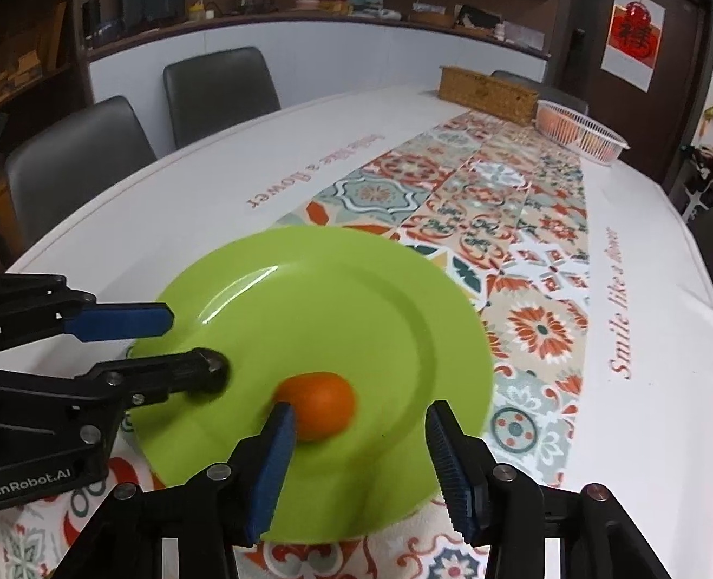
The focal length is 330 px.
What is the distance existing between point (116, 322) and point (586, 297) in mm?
351

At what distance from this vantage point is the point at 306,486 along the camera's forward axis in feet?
0.438

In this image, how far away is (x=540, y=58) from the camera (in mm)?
1190

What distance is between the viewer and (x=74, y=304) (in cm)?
11.1

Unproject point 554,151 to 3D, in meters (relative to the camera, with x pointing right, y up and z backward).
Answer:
(0.418, 0.305, -0.580)

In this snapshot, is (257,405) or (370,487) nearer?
(370,487)

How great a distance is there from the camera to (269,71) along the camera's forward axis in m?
0.927

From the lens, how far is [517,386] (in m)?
0.191

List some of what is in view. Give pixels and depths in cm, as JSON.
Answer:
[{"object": "orange", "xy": [321, 398], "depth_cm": 14.8}]

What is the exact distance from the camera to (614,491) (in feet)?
0.440

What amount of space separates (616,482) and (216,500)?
22.8cm

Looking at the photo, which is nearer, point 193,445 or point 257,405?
point 193,445

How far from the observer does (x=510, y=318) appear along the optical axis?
23.3 centimetres

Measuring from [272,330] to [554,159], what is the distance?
618mm

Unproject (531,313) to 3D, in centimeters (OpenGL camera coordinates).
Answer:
(13.8, -1.6, -23.8)

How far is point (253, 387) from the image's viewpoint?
17.8 cm

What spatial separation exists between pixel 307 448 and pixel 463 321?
120 millimetres

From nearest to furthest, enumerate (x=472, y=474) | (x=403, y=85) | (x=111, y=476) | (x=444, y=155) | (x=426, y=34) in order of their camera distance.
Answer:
(x=472, y=474)
(x=111, y=476)
(x=444, y=155)
(x=403, y=85)
(x=426, y=34)
